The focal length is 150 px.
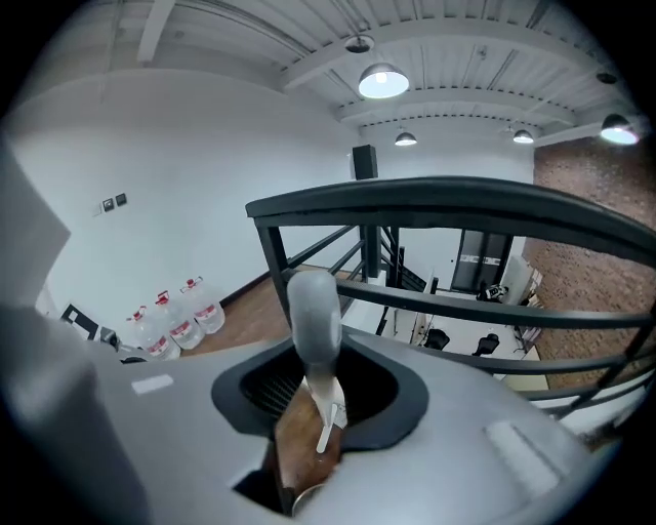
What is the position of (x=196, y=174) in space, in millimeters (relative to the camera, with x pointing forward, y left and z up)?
(1118, 1230, 812)

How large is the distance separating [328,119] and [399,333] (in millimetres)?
5475

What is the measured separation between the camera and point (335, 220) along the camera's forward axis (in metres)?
0.299

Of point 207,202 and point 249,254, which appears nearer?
point 207,202

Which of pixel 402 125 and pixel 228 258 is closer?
pixel 228 258

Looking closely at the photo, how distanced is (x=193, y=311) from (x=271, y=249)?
130.6cm

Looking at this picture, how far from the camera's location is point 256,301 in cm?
159.7

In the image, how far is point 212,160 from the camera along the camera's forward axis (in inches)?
47.56

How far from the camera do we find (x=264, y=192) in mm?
1831

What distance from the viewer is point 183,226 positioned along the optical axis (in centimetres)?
112.4

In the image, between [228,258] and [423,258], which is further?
[423,258]

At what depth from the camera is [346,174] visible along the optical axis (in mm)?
3592

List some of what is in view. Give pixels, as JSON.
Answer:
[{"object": "pole", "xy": [314, 307]}]

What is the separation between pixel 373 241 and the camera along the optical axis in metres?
1.341

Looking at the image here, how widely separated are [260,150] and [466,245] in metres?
6.232

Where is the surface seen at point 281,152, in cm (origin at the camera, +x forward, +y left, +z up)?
(189.8, 61.3, 152.3)

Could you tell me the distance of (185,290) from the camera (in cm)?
107.8

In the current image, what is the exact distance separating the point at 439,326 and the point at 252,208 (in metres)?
4.991
